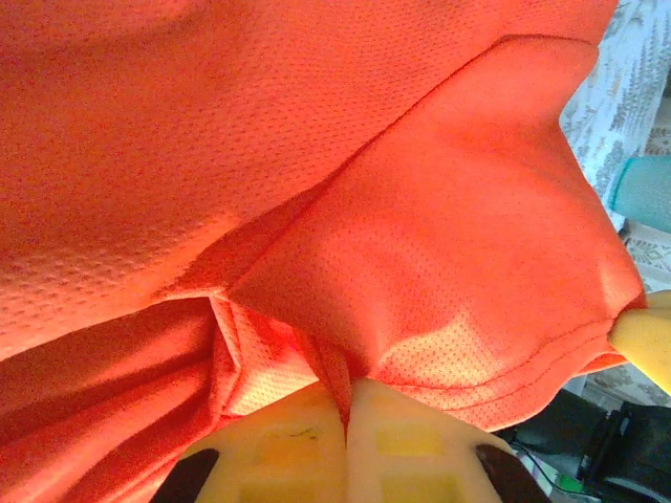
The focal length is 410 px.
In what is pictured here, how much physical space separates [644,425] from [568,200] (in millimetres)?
256

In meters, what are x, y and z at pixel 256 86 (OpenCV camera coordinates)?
(-0.015, -0.031, 0.076)

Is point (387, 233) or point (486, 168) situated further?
point (486, 168)

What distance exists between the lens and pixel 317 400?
80 millimetres

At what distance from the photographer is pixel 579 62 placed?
13.5 centimetres

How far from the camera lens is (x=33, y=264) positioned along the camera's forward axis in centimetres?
5.6

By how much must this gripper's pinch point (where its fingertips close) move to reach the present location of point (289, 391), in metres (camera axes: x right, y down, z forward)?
(-0.014, 0.000, 0.008)

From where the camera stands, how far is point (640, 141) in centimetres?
40.4

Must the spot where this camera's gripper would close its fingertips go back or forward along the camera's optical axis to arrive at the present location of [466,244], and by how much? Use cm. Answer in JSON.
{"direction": "forward", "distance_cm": 2.2}

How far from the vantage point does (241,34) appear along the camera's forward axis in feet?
0.246

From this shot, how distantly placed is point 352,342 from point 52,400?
0.207ft

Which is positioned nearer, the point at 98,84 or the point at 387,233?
the point at 98,84

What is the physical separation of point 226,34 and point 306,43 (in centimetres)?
1.6

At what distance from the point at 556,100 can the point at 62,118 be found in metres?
0.140

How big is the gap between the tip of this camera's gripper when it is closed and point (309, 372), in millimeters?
13

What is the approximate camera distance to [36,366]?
7.9cm

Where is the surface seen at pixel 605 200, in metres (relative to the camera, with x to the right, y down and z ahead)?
(0.249, -0.048, 0.379)

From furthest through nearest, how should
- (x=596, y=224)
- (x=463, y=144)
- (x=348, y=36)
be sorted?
(x=596, y=224), (x=463, y=144), (x=348, y=36)

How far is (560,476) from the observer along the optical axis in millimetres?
322

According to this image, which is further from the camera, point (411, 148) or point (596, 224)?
point (596, 224)

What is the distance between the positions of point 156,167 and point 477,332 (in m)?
0.090

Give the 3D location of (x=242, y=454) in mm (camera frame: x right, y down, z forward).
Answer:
(-15, 31, 63)

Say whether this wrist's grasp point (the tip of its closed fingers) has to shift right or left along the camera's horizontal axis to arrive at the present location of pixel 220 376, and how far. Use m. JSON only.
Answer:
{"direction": "left", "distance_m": 0.031}

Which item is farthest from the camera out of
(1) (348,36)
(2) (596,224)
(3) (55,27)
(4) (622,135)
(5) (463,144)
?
(4) (622,135)

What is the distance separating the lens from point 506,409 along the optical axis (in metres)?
0.121

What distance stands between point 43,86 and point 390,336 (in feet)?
0.276

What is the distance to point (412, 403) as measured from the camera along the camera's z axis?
77 mm
